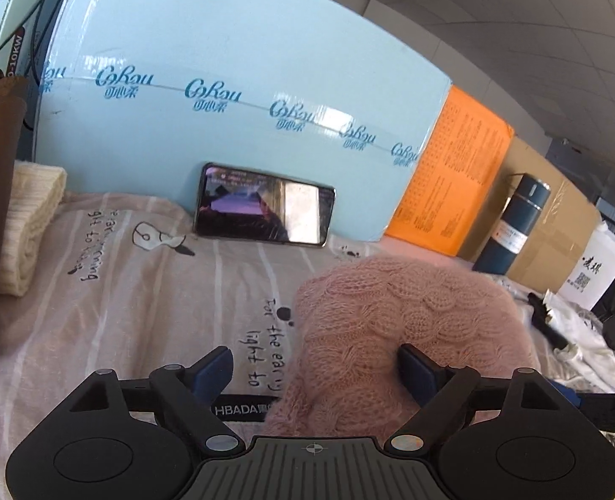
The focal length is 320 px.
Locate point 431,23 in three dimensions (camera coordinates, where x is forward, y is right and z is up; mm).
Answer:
(3110, 1570, 2994)

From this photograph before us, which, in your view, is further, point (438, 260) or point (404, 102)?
point (438, 260)

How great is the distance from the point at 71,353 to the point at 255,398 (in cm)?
10.8

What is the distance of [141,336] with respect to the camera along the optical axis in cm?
16.3

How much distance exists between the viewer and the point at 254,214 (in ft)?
1.08

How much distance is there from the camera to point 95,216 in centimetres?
22.9

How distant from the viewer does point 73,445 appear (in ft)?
0.15

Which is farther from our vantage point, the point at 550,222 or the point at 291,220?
the point at 550,222

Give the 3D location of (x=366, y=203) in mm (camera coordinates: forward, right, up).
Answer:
(419, 79, 64)

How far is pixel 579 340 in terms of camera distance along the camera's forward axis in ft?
1.34

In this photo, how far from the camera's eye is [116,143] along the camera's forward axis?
24.4cm

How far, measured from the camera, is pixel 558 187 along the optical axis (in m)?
0.53

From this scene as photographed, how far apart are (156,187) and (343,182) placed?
0.716 ft

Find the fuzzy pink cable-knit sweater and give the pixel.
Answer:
(399, 321)

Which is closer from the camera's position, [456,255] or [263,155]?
[263,155]

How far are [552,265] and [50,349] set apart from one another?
2.958ft

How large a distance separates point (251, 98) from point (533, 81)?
15.367 ft

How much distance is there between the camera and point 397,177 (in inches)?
16.59
